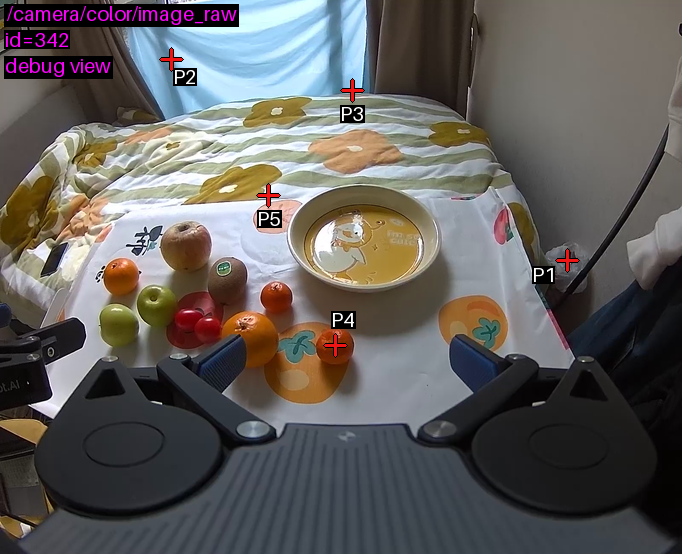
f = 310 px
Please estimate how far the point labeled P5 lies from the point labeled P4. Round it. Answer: ~58 centimeters.
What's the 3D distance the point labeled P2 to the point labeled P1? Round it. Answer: ~200 centimeters.
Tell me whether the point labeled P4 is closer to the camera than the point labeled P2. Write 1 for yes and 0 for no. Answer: 1
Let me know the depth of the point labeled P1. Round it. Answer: ~75 centimeters.
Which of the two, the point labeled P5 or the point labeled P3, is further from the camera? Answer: The point labeled P3.
